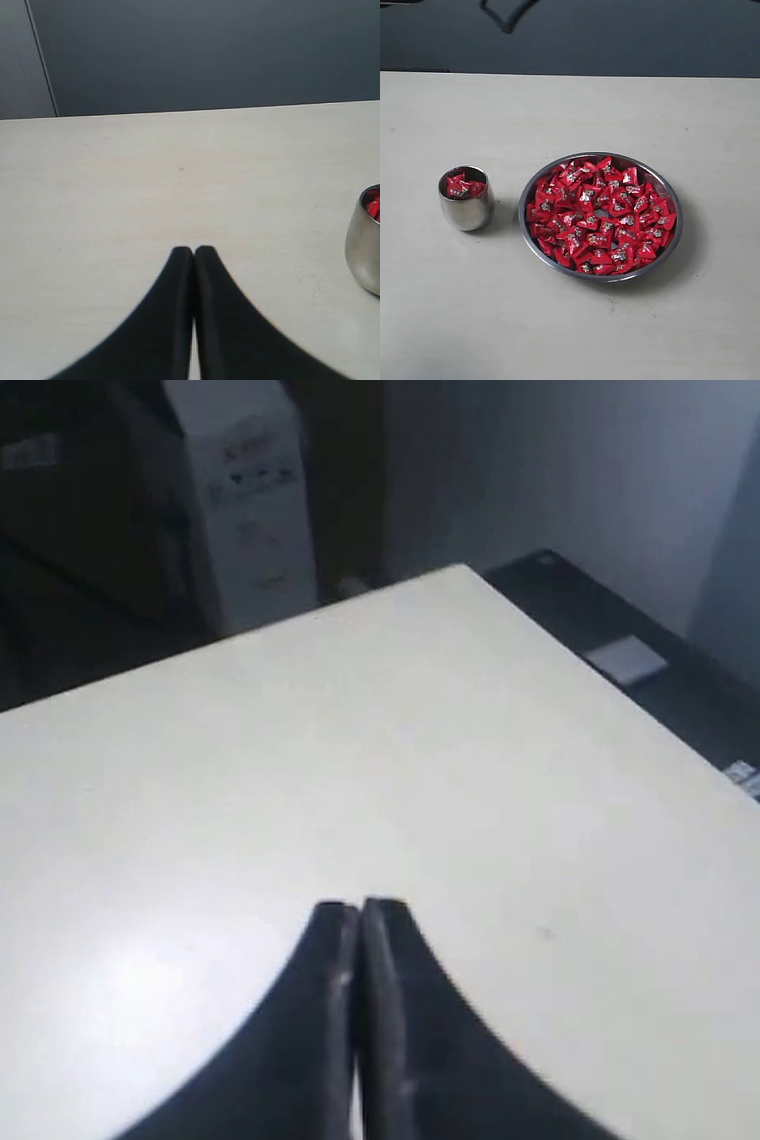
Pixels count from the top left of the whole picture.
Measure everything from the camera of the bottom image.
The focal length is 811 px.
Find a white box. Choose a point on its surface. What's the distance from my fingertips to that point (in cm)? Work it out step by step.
Where the fingertips would meet: pixel (361, 957), depth ~ 12.0 cm
White box: pixel (241, 495), depth ~ 148.0 cm
Ahead = object depth - fingertip depth = 148.0 - 12.0 = 136.0 cm
Right of the fingertips ~ -22.3 cm
Down from the fingertips ~ -47.7 cm
Straight-line distance = sqrt(ahead**2 + right**2 + down**2) = sqrt(136.0**2 + (-22.3)**2 + (-47.7)**2) = 145.8 cm
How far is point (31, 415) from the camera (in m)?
1.644
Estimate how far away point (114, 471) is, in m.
1.739
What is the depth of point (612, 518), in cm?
114.0
